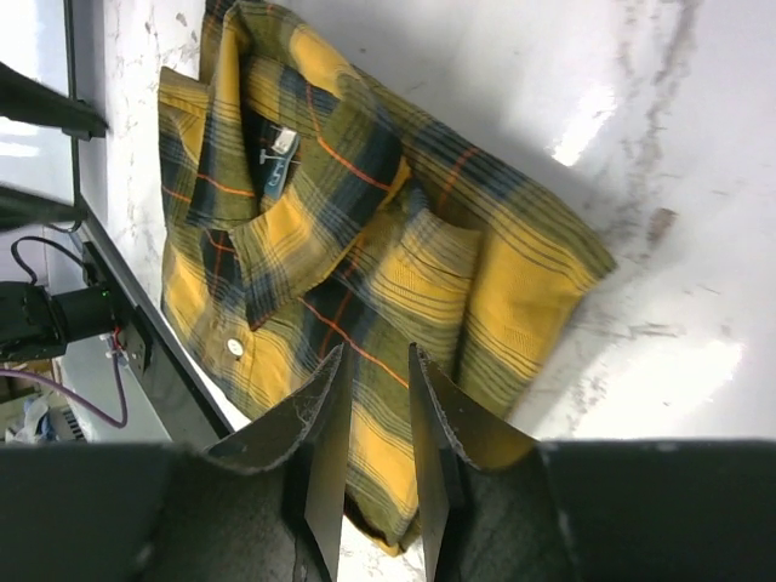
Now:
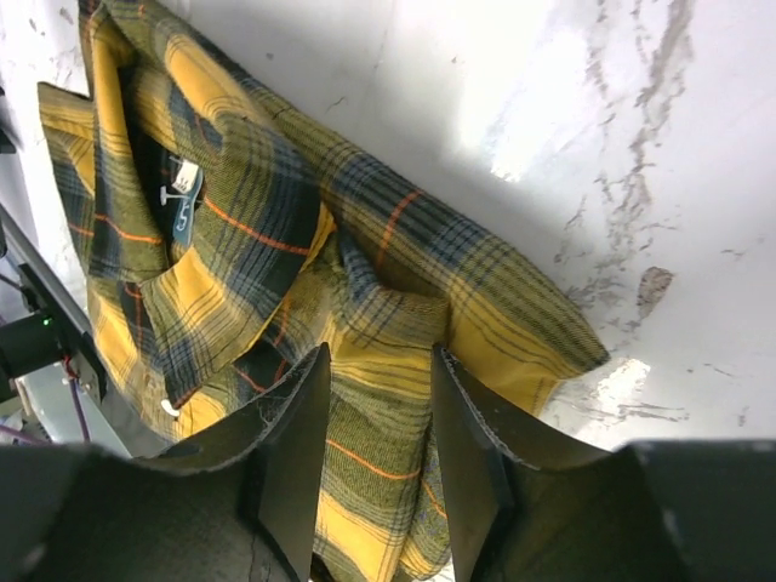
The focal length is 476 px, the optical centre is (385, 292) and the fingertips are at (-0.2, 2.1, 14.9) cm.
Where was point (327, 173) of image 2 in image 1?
[408, 132]
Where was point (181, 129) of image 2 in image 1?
[287, 101]
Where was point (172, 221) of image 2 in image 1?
[266, 178]
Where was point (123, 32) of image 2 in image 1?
[248, 26]
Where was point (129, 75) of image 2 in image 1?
[244, 62]
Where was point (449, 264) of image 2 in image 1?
[499, 198]
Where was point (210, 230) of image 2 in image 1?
[315, 167]
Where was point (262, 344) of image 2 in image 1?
[332, 281]
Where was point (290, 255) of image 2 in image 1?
[376, 189]
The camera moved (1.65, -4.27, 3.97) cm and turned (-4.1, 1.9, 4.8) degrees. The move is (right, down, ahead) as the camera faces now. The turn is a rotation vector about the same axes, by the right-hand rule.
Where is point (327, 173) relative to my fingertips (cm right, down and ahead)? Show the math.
Match in image 1: (408, 132)
Lens distortion: small
Without the rotation = (408, 132) rotated by (4.1, -1.9, -4.8) degrees = (377, 92)
Parallax in y = 92 - 173 = -81 px
Pixels from centre = 92 - 292 = -200 px
Depth = (focal length * move down - pixels from centre * move ahead) / parallax = (476 * (-4.27) - (-200) * 3.97) / (-81) = (-2032.52 - (-794)) / (-81) = -1238.52 / (-81) = 15.3 cm
Right of the camera = (x - centre x) * depth / focal length = (327 - 385) * 15.3 / 476 = -1.9 cm
Down from the camera = (y - centre y) * depth / focal length = (173 - 292) * 15.3 / 476 = -3.8 cm
Offset = (right, down, depth) - fingertips = (-1.9, -3.8, 15.3) - (-0.2, 2.1, 14.9) = (-1.7, -5.9, 0.4) cm
Between the fingers? no
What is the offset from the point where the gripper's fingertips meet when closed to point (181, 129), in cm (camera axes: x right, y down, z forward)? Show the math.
Match in image 1: (287, 101)
Lens distortion: small
Without the rotation = (287, 101) rotated by (4.1, -1.9, -4.8) degrees = (249, 69)
Parallax in x = 249 - 181 = 68 px
Pixels from centre = 249 - 385 = -136 px
Depth = (focal length * move right - pixels from centre * move ahead) / parallax = (476 * 1.65 - (-136) * 3.97) / 68 = (785.4 - (-539.92)) / 68 = 1325.32 / 68 = 19.5 cm
Right of the camera = (x - centre x) * depth / focal length = (181 - 385) * 19.5 / 476 = -8.4 cm
Down from the camera = (y - centre y) * depth / focal length = (129 - 292) * 19.5 / 476 = -6.7 cm
Offset = (right, down, depth) - fingertips = (-8.4, -6.7, 19.5) - (-0.2, 2.1, 14.9) = (-8.2, -8.8, 4.6) cm
Between the fingers? no
